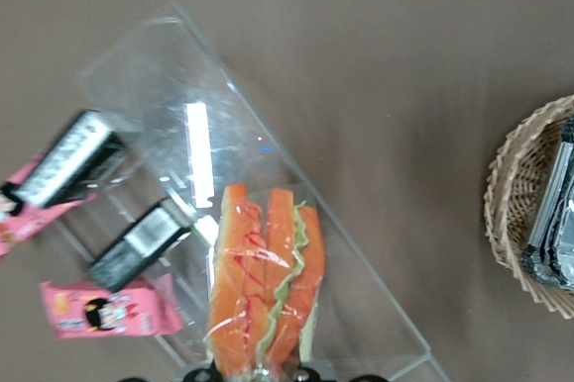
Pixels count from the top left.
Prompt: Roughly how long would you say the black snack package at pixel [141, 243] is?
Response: approx. 7.7 cm

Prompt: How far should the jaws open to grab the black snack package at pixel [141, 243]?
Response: approx. 2.8 cm

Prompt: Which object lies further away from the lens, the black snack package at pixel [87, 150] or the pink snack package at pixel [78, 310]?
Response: the pink snack package

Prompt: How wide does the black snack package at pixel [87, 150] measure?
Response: approx. 4.0 cm

